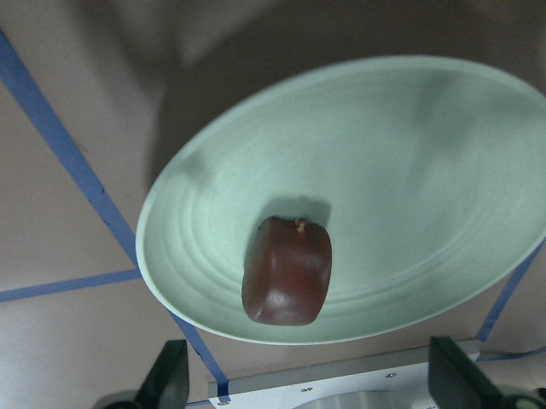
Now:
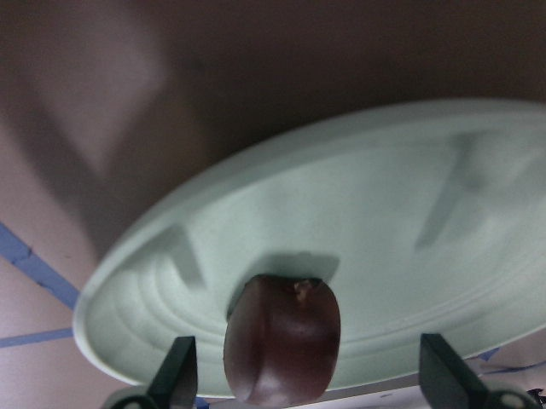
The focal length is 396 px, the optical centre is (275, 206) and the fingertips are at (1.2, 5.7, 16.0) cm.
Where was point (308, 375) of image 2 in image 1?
[305, 298]
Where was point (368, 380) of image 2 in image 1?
[367, 333]
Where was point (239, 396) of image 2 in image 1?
[252, 315]
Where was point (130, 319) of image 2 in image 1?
[171, 251]
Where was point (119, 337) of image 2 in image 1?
[161, 264]
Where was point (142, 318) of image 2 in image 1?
[179, 254]
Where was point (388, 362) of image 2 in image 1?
[382, 317]
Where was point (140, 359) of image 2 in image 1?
[177, 289]
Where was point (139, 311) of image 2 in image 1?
[177, 246]
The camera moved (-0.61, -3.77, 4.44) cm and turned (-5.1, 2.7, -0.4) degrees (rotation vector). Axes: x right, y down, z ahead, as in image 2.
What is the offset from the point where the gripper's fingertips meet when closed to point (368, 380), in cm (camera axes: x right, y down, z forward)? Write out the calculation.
Match in image 1: (367, 333)
Lens distortion: small
Without the rotation = (367, 333) rotated by (5.1, -2.7, 0.4) degrees = (345, 295)
Parallax in y = 295 - 380 = -85 px
Pixels from centre = 295 - 206 = 89 px
Depth = (focal length * move down - pixels from centre * move ahead) / parallax = (396 * (-3.77) - 89 * 4.44) / (-85) = (-1492.92 - 395.16) / (-85) = -1888.08 / (-85) = 22.2 cm
Right of the camera = (x - centre x) * depth / focal length = (368 - 275) * 22.2 / 396 = 5.2 cm
Down from the camera = (y - centre y) * depth / focal length = (380 - 206) * 22.2 / 396 = 9.8 cm
From the fingertips = (right, down, depth) - fingertips = (5.2, 9.8, 22.2) - (1.2, 5.7, 16.0) = (4.0, 4.1, 6.2) cm
Between the fingers? no
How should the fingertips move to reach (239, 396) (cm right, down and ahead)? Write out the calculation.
Match in image 1: (252, 315)
Lens distortion: small
Without the rotation = (252, 315) rotated by (5.1, -2.7, 0.4) degrees = (233, 278)
Parallax in y = 278 - 396 = -118 px
Pixels from centre = 278 - 206 = 72 px
Depth = (focal length * move down - pixels from centre * move ahead) / parallax = (396 * (-3.77) - 72 * 4.44) / (-118) = (-1492.92 - 319.68) / (-118) = -1812.6 / (-118) = 15.4 cm
Right of the camera = (x - centre x) * depth / focal length = (239 - 275) * 15.4 / 396 = -1.4 cm
Down from the camera = (y - centre y) * depth / focal length = (396 - 206) * 15.4 / 396 = 7.4 cm
From the fingertips = (right, down, depth) - fingertips = (-1.4, 7.4, 15.4) - (1.2, 5.7, 16.0) = (-2.6, 1.7, -0.6) cm
Between the fingers? maybe
